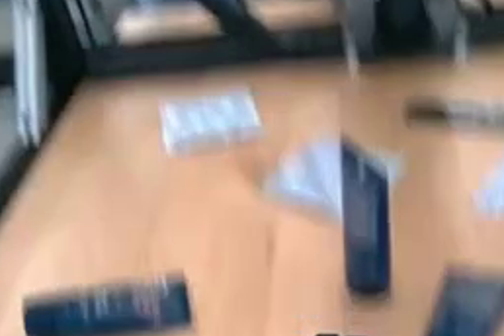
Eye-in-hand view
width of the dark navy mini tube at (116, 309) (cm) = 3.2
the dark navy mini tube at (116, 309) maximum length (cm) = 10.3
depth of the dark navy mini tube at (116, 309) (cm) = 40.4
